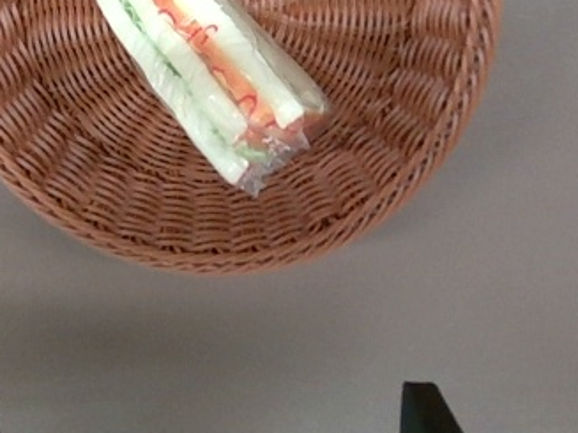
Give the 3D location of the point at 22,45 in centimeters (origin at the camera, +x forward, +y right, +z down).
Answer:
(37.9, -15.3, -9.8)

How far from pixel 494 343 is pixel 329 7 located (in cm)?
26.4

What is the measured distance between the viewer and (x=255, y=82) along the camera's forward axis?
0.294 m

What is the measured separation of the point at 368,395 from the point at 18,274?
260 mm

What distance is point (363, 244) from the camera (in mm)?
456

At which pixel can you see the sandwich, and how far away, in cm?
(204, 57), 30.5 cm

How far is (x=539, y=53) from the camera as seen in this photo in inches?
16.00

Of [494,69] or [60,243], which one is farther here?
[60,243]

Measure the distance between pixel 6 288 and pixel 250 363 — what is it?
176mm

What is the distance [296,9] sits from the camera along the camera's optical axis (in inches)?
14.75

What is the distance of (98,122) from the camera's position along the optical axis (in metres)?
0.403

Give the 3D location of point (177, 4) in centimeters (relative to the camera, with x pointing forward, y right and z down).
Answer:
(31.6, -5.3, -10.0)

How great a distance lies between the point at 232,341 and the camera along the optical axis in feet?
1.590

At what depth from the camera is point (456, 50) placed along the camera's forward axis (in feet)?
1.168

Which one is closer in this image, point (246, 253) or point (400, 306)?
point (246, 253)

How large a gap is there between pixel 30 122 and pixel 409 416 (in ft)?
1.018

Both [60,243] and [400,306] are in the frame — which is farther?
[400,306]

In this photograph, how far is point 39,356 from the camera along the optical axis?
484 millimetres
